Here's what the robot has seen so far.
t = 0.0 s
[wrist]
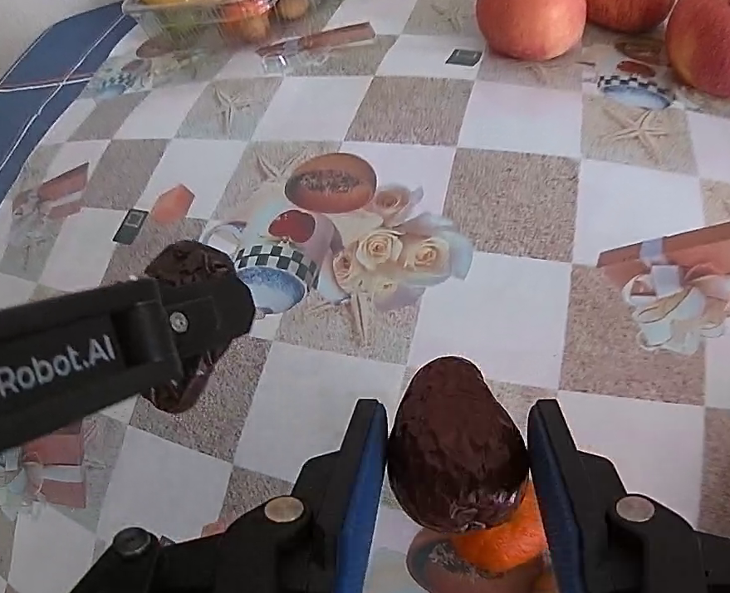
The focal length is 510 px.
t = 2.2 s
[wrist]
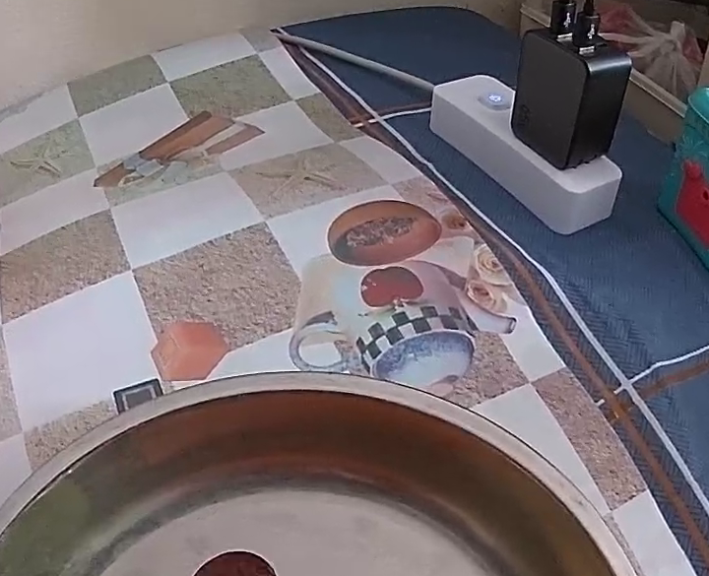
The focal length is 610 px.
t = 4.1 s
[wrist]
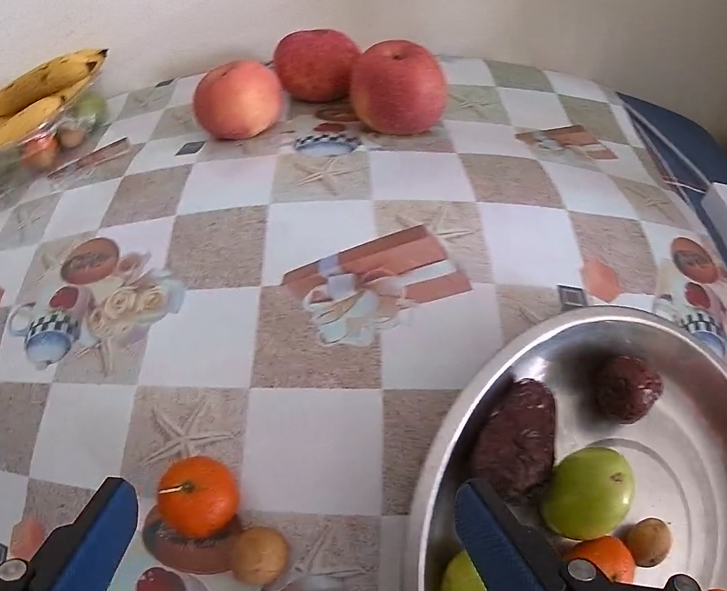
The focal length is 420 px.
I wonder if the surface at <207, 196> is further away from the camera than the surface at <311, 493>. yes
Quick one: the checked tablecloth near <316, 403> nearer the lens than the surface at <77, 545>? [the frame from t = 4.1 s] no
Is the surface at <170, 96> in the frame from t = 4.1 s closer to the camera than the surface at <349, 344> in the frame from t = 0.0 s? no
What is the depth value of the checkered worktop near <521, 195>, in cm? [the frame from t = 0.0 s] 23.3cm
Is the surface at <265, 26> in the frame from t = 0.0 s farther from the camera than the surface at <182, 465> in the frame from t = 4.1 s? yes
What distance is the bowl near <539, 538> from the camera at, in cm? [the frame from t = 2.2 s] 17.0cm
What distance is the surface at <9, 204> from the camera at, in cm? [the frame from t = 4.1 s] 29.5cm
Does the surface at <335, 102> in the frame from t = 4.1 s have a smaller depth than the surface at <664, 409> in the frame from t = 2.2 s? no
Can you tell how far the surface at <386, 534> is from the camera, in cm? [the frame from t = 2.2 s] 18.5cm
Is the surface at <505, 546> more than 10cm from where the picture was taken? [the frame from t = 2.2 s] yes
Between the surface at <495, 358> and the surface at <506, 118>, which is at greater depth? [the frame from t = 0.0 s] the surface at <506, 118>
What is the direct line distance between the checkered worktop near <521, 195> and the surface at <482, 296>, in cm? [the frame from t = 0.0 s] 5.7cm
